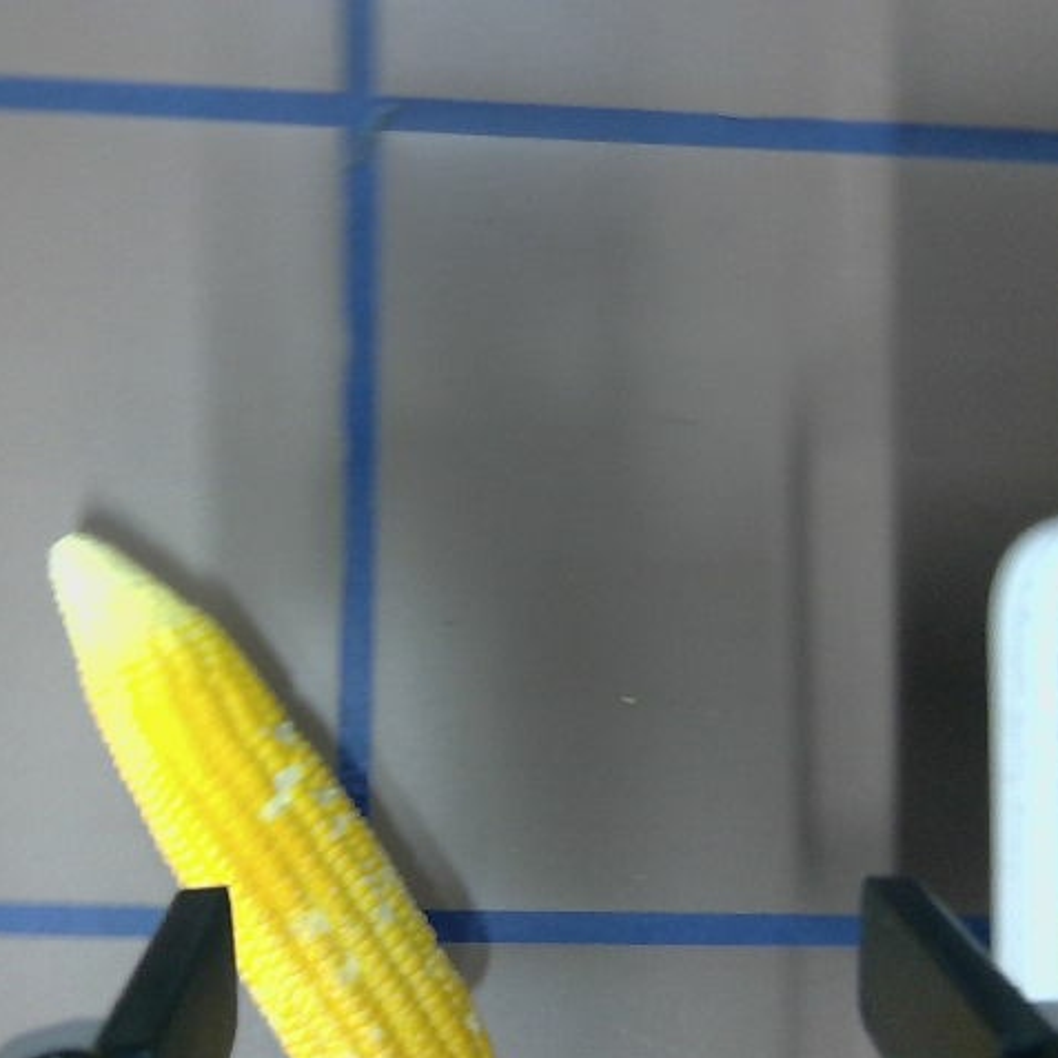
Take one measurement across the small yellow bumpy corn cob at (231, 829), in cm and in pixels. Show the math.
Physical span ≈ 5.2 cm
Edge pixels: (171, 868), (330, 767)
Span in pixels = √((330 − 171)² + (868 − 767)²) = 188 px
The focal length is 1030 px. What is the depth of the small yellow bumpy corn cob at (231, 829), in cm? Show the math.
Depth = focal length × physical span / span in pixels = 1030 × 5.2 / 188 = 28.5 cm
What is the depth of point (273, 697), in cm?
30.8
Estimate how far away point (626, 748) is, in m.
0.310
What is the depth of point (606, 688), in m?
0.309
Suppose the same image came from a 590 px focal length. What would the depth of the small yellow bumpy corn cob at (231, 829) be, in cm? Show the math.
Depth = focal length × physical span / span in pixels = 590 × 5.2 / 188 = 16.3 cm
